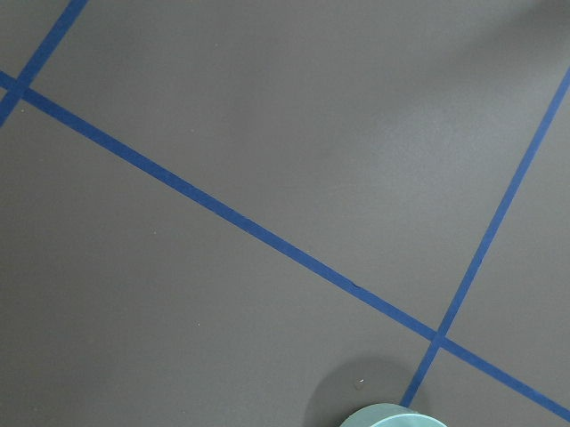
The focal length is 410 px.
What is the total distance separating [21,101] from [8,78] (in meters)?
0.02

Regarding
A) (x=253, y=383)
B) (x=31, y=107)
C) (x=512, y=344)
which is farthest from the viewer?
(x=512, y=344)

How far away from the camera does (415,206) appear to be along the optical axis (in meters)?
0.37

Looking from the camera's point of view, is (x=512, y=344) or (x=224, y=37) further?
(x=512, y=344)

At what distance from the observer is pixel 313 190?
35.2 cm

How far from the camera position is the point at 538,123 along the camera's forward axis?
397mm

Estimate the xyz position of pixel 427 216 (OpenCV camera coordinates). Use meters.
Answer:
(0.128, 0.001, 0.374)

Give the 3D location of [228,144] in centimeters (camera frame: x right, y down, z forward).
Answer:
(-4.6, -5.8, 33.8)

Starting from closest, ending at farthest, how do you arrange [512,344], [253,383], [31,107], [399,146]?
[31,107]
[253,383]
[399,146]
[512,344]

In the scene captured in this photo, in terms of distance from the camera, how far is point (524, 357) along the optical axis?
39.6 centimetres

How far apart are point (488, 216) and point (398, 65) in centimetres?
16.3

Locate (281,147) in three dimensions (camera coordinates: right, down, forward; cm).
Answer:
(-0.3, -5.7, 34.6)

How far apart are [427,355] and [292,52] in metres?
0.29

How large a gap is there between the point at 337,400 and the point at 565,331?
0.24 metres

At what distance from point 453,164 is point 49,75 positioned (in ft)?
1.13

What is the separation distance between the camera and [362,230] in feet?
1.19

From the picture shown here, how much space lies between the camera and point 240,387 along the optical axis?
34.0cm

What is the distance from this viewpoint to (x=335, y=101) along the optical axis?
35.6 cm

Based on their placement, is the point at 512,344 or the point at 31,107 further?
the point at 512,344

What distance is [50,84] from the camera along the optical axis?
0.31 m

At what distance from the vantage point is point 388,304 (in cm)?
36.6

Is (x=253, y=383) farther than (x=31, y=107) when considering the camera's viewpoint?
Yes

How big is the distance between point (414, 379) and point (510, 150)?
0.23 m
